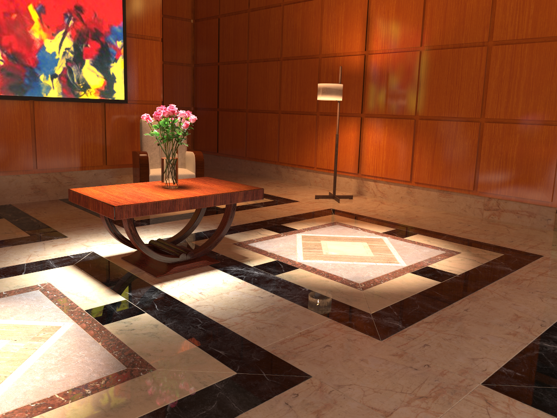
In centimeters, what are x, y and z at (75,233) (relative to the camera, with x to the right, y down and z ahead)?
(-176, 38, 418)

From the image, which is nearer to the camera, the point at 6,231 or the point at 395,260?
the point at 395,260

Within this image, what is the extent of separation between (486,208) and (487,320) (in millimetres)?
2926

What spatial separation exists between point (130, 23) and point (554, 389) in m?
5.64

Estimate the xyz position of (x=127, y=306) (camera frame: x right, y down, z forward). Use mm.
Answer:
(-852, 657, 2719)

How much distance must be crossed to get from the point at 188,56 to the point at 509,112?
5.92 metres

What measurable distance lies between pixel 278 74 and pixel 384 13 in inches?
78.8

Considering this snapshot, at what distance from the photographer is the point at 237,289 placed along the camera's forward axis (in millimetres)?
3026

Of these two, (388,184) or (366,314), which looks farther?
(388,184)

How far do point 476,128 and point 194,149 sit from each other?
558cm

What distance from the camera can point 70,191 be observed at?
10.8 ft

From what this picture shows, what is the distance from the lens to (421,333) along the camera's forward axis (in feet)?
8.20

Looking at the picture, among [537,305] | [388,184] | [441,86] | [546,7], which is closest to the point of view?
[537,305]

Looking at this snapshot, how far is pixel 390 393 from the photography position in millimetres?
1956

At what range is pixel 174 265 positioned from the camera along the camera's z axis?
3299mm

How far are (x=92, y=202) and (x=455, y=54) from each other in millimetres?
4223

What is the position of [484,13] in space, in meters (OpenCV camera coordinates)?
(2.18, -1.86, 5.10)

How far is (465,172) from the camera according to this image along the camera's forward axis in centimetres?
541

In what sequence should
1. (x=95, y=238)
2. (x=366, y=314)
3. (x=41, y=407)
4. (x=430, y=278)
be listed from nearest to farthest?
(x=41, y=407) → (x=366, y=314) → (x=430, y=278) → (x=95, y=238)

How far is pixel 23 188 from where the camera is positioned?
17.5 feet

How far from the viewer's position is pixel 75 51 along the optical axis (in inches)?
213

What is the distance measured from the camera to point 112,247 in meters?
3.81

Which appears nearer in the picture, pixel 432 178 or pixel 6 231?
pixel 6 231
